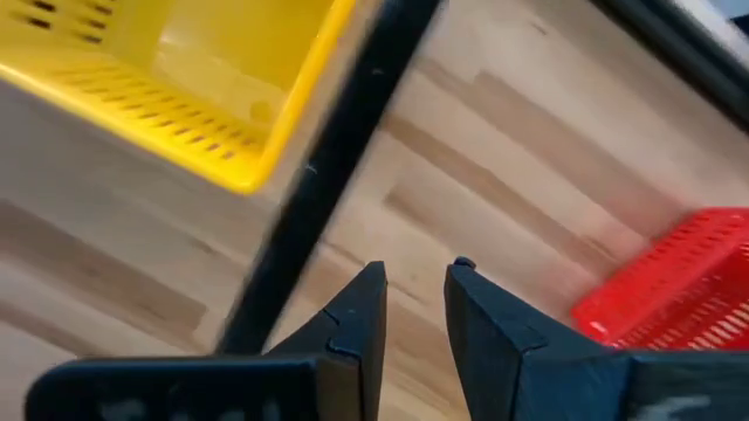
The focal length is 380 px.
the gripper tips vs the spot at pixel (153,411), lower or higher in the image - higher
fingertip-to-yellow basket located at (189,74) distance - 22 cm
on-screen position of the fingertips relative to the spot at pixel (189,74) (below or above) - below
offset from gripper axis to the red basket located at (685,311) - 23 cm right; 13 cm down
